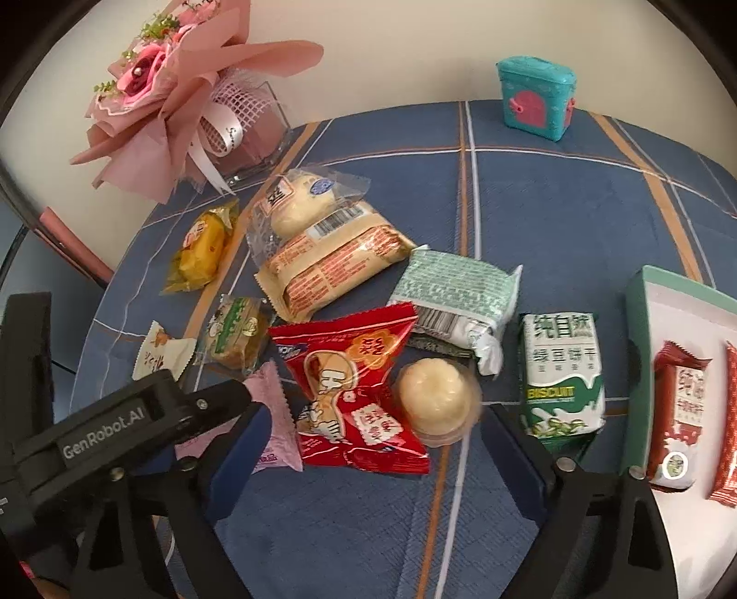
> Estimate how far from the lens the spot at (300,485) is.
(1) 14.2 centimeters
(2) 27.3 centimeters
1
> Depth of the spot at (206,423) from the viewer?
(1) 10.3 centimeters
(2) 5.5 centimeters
1
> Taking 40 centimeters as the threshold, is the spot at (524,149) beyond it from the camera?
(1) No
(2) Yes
1
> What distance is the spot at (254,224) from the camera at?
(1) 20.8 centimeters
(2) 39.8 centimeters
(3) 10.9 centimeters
1
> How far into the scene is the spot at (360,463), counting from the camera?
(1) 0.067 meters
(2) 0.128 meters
2
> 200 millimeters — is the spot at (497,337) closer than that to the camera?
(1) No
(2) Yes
2
